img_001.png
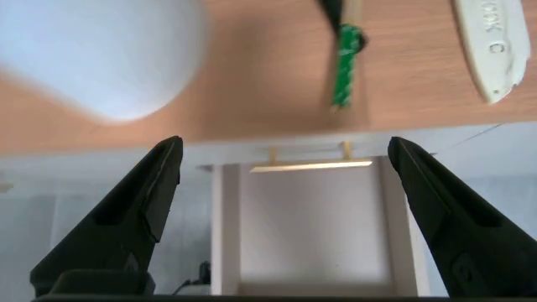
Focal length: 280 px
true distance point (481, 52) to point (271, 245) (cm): 49
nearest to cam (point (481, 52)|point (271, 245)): point (481, 52)
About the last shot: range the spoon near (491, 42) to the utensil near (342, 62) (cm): 12
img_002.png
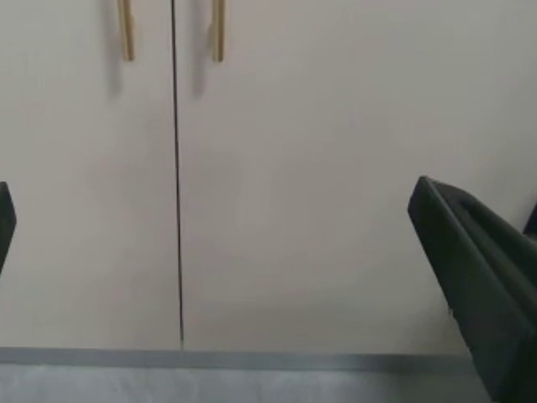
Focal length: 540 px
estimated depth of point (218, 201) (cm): 58
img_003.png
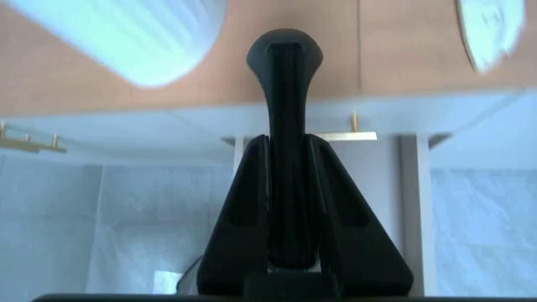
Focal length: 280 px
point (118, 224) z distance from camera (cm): 116
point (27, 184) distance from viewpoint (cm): 93
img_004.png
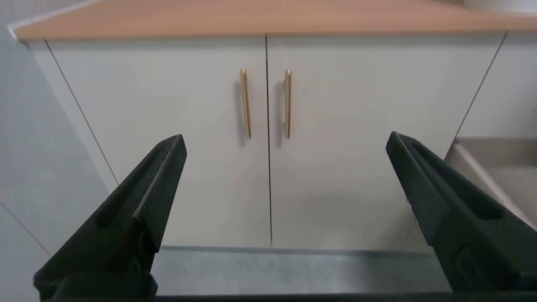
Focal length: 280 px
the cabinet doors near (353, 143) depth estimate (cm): 57
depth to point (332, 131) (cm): 55
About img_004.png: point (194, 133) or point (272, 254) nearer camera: point (194, 133)
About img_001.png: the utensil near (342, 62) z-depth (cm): 22
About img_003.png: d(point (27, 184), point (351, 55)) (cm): 115
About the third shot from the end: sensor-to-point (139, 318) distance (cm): 68
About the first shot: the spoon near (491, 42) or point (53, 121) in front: spoon near (491, 42)
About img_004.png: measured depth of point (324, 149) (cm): 58
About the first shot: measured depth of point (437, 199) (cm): 9
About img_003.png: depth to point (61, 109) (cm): 33
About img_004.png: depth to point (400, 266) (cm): 89
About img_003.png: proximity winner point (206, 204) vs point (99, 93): point (99, 93)
